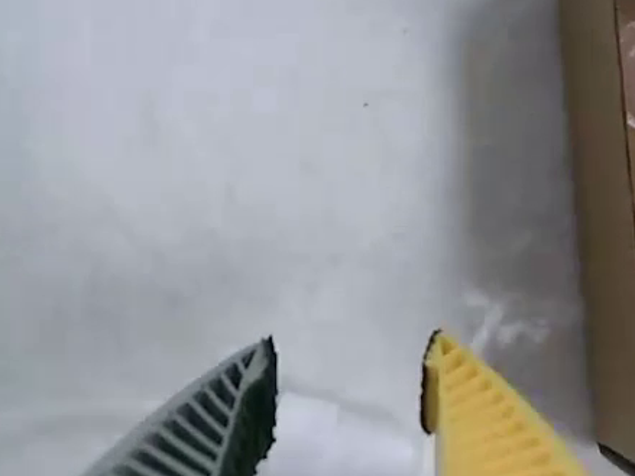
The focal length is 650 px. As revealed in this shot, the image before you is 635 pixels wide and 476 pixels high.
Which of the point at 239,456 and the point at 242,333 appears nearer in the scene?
the point at 239,456

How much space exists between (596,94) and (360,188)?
0.226 feet

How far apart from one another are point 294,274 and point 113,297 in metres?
0.056

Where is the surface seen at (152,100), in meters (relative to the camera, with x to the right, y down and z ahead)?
(-0.051, -0.043, 0.205)

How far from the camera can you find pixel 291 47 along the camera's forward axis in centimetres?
20.2

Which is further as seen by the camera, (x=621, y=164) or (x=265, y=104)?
(x=265, y=104)

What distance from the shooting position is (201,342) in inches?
7.69

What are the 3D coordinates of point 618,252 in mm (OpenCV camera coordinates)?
(75, 4, 163)

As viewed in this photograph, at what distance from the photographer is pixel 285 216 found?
19.7cm

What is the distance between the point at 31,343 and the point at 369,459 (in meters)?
0.108

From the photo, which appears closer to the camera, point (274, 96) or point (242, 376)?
point (242, 376)

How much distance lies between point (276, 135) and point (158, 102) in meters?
0.039

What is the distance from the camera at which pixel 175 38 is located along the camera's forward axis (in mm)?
206

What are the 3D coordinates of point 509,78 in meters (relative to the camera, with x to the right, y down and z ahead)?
(0.057, -0.047, 0.195)

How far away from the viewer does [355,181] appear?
0.196 m

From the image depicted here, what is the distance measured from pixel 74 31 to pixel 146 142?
4.3 centimetres

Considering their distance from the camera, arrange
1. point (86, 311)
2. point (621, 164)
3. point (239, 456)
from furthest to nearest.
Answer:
point (86, 311)
point (621, 164)
point (239, 456)

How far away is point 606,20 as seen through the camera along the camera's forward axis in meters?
0.165

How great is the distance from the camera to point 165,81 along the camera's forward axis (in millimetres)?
205

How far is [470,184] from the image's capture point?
0.193 meters

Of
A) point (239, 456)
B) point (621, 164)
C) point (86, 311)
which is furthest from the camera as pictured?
point (86, 311)

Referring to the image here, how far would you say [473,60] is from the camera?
0.197 meters

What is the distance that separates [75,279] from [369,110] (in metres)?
0.104
